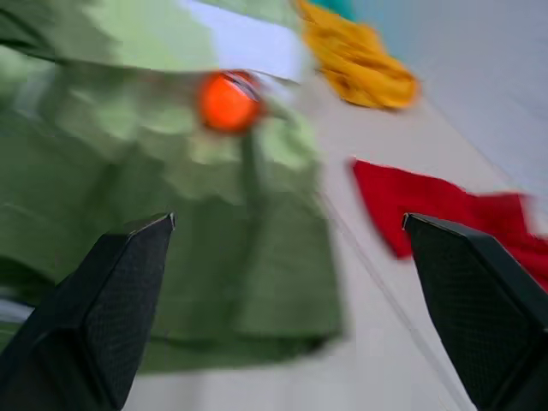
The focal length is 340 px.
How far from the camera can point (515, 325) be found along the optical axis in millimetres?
60

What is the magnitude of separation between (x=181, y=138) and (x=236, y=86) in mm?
66

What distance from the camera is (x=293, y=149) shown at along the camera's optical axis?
11.22 inches

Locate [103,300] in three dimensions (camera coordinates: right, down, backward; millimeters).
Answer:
(-30, 18, -61)

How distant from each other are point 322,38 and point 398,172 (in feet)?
0.935

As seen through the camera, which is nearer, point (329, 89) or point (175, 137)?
point (175, 137)

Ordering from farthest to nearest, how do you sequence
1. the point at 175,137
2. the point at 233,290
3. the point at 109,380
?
the point at 175,137 > the point at 233,290 > the point at 109,380

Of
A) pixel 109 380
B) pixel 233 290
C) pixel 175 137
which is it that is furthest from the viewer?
pixel 175 137

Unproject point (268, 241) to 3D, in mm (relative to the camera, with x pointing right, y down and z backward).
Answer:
(-1, 23, -216)

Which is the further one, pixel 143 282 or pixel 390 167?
pixel 390 167

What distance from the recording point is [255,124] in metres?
0.294

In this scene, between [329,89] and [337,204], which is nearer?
[337,204]

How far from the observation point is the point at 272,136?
28.5 cm

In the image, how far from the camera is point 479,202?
1.337 feet

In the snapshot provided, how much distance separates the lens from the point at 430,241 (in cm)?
9.0

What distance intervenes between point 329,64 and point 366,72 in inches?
2.30

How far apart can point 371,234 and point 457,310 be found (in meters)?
0.249

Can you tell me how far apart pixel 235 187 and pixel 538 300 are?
216mm

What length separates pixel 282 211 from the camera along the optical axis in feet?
0.772

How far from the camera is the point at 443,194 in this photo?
382mm

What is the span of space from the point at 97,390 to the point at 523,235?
1.472 feet

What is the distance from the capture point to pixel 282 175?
262 mm

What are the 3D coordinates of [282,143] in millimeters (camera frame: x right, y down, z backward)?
(11, -52, -284)
